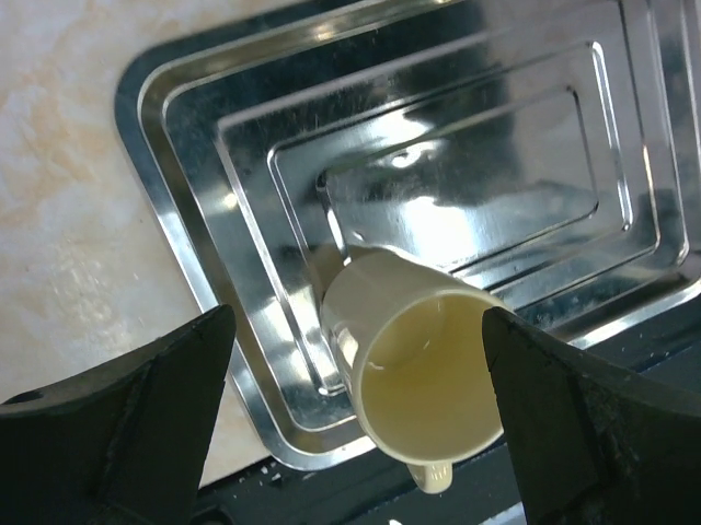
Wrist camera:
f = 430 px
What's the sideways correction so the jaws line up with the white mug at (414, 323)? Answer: right 3 centimeters
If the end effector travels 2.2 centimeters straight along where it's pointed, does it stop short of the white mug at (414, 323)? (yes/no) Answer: yes
